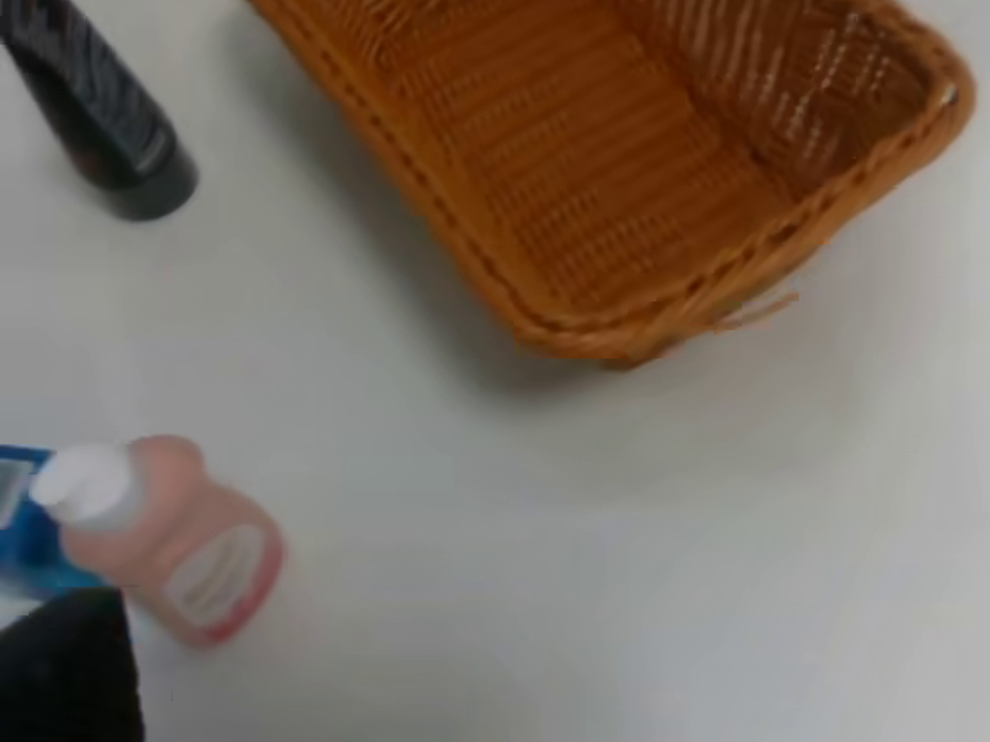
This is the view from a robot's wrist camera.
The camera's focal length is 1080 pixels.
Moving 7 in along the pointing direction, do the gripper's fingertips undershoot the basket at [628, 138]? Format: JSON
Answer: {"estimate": true}
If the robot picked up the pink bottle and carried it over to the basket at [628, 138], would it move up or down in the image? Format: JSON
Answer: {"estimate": "up"}
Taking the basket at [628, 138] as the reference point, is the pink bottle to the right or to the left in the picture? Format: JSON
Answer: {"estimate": "left"}
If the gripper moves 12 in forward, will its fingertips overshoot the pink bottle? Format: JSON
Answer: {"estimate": true}
